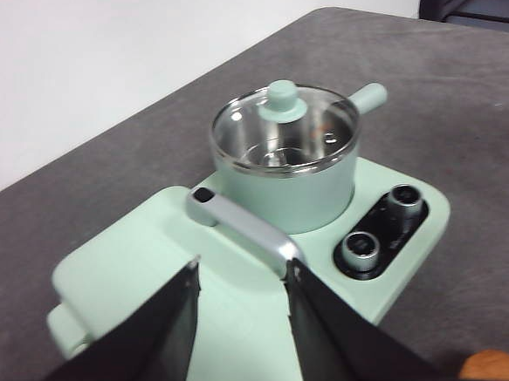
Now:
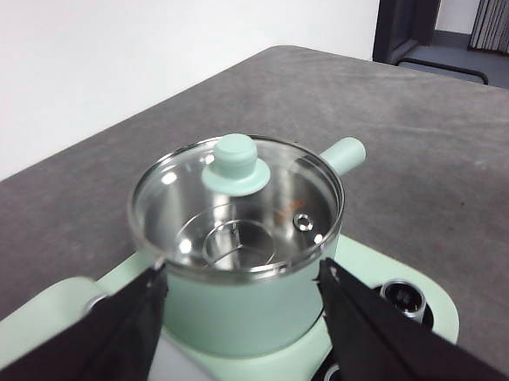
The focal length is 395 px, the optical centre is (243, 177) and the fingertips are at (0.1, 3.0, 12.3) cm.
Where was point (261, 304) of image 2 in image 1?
[301, 192]
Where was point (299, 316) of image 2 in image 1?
[328, 205]
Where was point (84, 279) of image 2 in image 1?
[181, 186]
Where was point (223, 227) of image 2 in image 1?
[274, 154]
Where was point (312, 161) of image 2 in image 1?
[337, 99]
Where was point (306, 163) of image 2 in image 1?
[333, 101]
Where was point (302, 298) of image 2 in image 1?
[329, 191]
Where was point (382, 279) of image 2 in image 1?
[393, 186]
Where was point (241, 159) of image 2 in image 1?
[286, 96]
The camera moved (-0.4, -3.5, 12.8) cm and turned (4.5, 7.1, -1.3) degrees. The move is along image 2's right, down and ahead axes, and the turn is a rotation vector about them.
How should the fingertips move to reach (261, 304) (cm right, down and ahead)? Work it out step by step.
Same point in image 1: (301, 192)
Lens distortion: small
Corrected for the turn = (301, 192) rotated by (-4.5, -7.1, 1.3) degrees = (251, 224)
Shift in y = 224 − 304 = -80 px
Pixels from centre = 224 − 177 = 47 px
Depth = (focal length × move down − pixels from centre × move ahead) ÷ shift = (395 × (-3.5) − 47 × 12.8) ÷ (-80) = (-1382.5 − 601.6) ÷ (-80) = -1984.1 ÷ (-80) = 24.8 cm
Right of the camera = (x − centre x) × depth ÷ focal length = (261 − 243) × 24.8 ÷ 395 = 1.1 cm
Down from the camera = (y − centre y) × depth ÷ focal length = (304 − 177) × 24.8 ÷ 395 = 8.0 cm
From the fingertips = (right, down, depth) − fingertips = (1.1, 8.0, 24.8) − (0.1, 3.0, 12.3) = (1.0, 5.0, 12.5) cm
Would closing now pinch that exact spot? no
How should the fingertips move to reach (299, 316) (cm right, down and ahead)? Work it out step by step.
Same point in image 1: (328, 205)
Lens distortion: small
Corrected for the turn = (328, 205) rotated by (-4.5, -7.1, 1.3) degrees = (277, 237)
Shift in y = 237 − 316 = -79 px
Pixels from centre = 237 − 177 = 60 px
Depth = (focal length × move down − pixels from centre × move ahead) ÷ shift = (395 × (-3.5) − 60 × 12.8) ÷ (-79) = (-1382.5 − 768) ÷ (-79) = -2150.5 ÷ (-79) = 27.2 cm
Right of the camera = (x − centre x) × depth ÷ focal length = (299 − 243) × 27.2 ÷ 395 = 3.9 cm
Down from the camera = (y − centre y) × depth ÷ focal length = (316 − 177) × 27.2 ÷ 395 = 9.6 cm
From the fingertips = (right, down, depth) − fingertips = (3.9, 9.6, 27.2) − (0.1, 3.0, 12.3) = (3.8, 6.6, 14.9) cm
Would closing now pinch that exact spot? no
